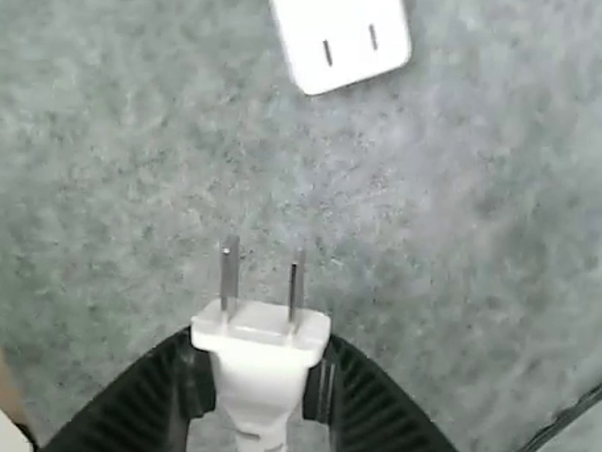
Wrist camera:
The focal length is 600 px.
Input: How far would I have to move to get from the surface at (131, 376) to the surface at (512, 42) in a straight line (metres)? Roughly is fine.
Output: 0.15 meters
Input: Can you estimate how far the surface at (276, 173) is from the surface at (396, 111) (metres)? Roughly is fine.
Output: 0.04 meters
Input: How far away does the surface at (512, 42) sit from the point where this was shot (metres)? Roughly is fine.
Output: 0.19 meters
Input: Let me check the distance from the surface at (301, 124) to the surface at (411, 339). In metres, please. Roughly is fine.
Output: 0.09 meters
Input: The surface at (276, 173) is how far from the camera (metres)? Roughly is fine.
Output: 0.19 meters
